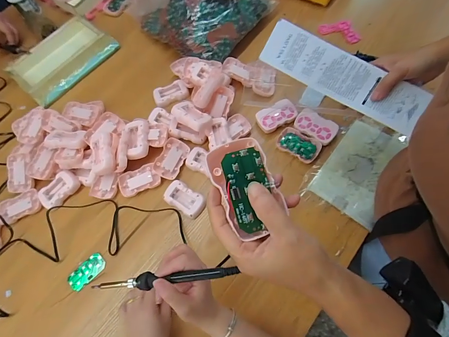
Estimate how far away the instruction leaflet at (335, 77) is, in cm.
44.3
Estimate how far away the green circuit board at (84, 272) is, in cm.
52.7
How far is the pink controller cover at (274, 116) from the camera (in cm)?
60.6
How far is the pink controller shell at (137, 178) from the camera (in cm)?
58.0
